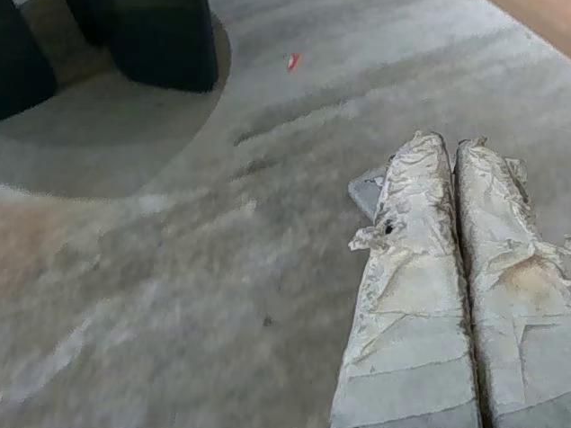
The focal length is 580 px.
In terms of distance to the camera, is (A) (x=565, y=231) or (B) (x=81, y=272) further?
(B) (x=81, y=272)

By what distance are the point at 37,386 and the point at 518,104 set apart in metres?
0.93

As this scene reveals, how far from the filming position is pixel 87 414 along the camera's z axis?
83.4 cm

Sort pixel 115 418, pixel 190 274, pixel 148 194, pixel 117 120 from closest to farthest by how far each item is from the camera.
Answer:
pixel 115 418, pixel 190 274, pixel 148 194, pixel 117 120

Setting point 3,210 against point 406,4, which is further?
point 406,4

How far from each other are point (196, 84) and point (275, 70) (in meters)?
0.17

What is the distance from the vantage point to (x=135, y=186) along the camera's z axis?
1121 millimetres

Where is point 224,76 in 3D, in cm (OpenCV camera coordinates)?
(-13.0, -30.2, 131.2)

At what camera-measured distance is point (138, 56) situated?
1277 mm

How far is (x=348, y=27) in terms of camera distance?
4.505 feet

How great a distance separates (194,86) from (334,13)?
40.8cm

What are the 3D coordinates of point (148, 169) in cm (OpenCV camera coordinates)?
(-24.8, -8.4, 114.6)

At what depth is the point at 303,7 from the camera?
4.807ft

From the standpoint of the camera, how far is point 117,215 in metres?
1.08

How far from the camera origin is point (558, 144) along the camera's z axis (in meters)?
0.99

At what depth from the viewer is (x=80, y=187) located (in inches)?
45.11

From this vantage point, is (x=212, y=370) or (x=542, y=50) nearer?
(x=212, y=370)

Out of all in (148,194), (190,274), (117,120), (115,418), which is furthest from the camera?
(117,120)

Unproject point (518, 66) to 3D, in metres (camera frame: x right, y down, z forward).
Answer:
(0.494, -0.315, 1.162)

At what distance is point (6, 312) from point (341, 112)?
2.154 feet

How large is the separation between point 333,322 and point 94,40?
1002mm

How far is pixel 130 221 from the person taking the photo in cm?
106.2

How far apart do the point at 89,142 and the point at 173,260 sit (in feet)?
1.28
